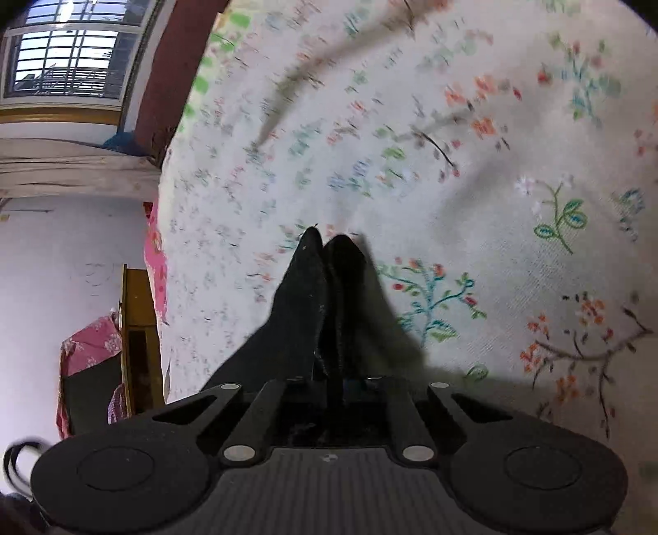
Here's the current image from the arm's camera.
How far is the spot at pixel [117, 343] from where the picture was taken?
1.324 metres

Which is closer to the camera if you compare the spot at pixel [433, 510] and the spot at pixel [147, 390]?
The spot at pixel [433, 510]

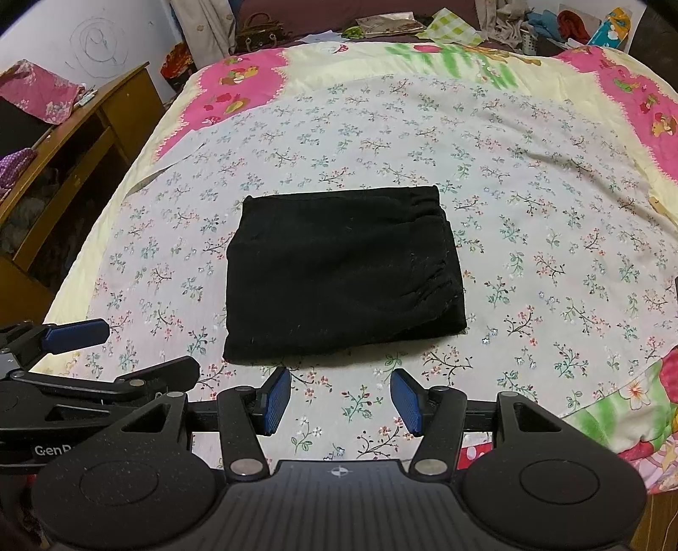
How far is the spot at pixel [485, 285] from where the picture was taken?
0.321 metres

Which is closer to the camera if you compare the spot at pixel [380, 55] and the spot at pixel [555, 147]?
The spot at pixel [555, 147]

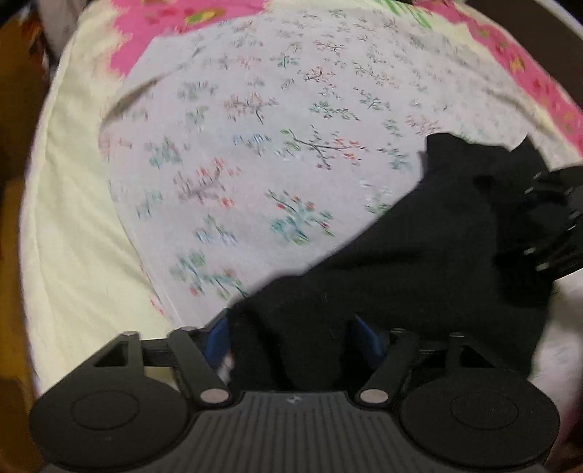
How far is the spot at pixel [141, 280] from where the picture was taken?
0.148 metres

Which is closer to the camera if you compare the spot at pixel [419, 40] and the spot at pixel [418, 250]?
The spot at pixel [418, 250]

